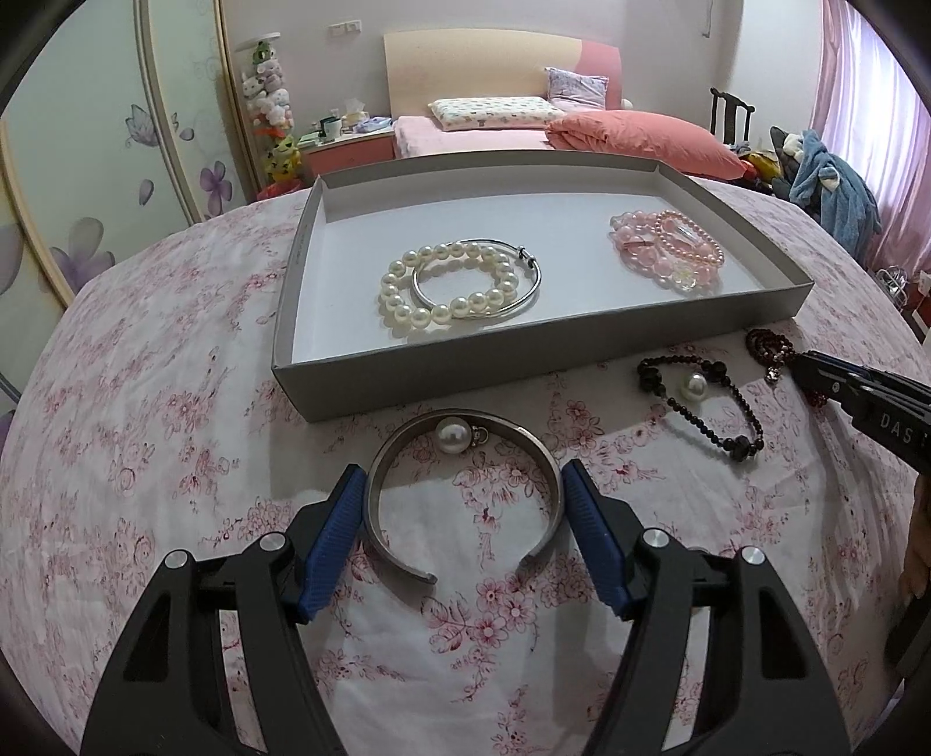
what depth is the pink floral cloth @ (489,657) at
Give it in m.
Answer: approximately 0.085 m
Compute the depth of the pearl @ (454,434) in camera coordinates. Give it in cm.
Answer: approximately 12.9 cm
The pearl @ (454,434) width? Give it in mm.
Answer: approximately 14 mm
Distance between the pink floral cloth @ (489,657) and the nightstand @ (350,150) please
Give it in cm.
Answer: approximately 195.1 cm
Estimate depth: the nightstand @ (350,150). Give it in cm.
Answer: approximately 148.3 cm
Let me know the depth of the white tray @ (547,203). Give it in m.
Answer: approximately 0.256 m
